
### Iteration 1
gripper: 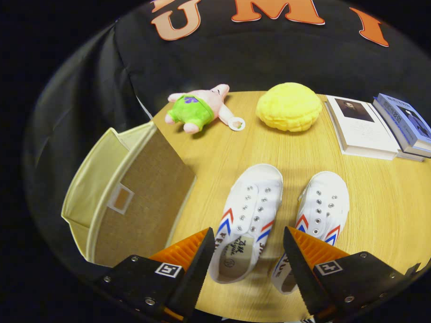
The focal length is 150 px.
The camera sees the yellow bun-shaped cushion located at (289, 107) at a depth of 9.9 inches.
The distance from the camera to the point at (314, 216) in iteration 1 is 6.0 inches.
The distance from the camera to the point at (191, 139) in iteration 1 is 15.3 inches.

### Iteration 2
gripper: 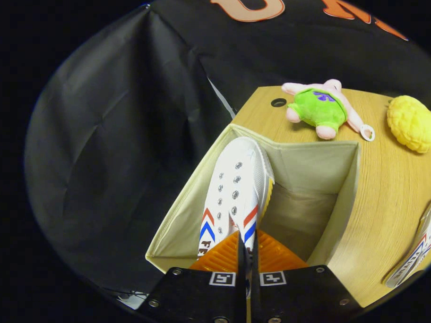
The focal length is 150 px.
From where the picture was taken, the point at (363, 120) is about 7.9 inches away.
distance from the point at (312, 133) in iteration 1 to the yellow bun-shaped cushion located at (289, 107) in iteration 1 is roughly 3.9 inches
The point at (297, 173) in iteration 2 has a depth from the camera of 7.5 inches.

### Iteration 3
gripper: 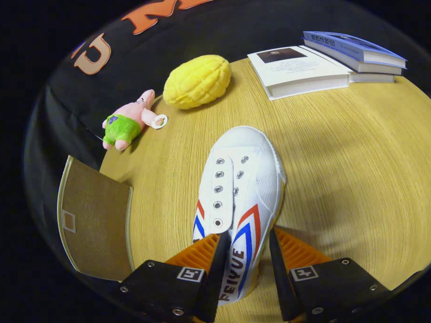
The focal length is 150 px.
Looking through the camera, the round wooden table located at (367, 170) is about 4.1 inches away.
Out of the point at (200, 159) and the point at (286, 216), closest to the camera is the point at (286, 216).
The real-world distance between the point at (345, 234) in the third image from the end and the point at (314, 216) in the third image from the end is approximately 3.7 inches.

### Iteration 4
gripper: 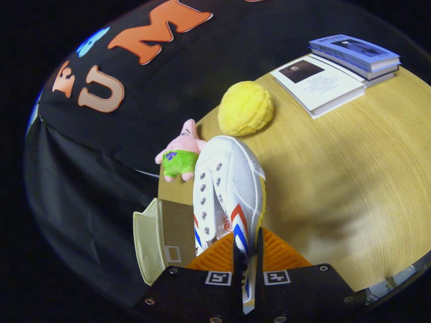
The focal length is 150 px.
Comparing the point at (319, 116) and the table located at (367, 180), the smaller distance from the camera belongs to the table located at (367, 180).
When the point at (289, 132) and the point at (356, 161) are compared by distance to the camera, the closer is the point at (356, 161).
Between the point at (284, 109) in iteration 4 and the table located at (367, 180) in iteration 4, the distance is 10.9 inches.

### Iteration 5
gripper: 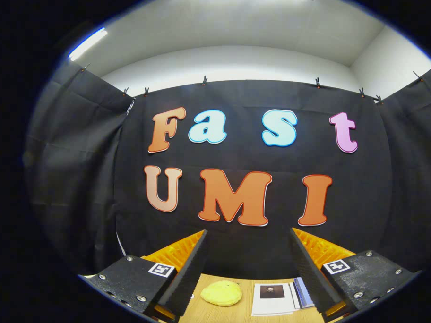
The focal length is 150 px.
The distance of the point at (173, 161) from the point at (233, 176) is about 16.7 inches.
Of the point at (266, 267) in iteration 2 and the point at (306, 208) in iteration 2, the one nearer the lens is the point at (266, 267) in iteration 2.
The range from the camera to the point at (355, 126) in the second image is 7.7 inches.
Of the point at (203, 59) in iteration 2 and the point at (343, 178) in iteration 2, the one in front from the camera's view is the point at (343, 178) in iteration 2.
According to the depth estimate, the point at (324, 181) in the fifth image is 27.5 inches from the camera.
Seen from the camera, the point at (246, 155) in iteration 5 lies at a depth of 34.4 inches.
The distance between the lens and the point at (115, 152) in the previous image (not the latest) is 39.2 inches.
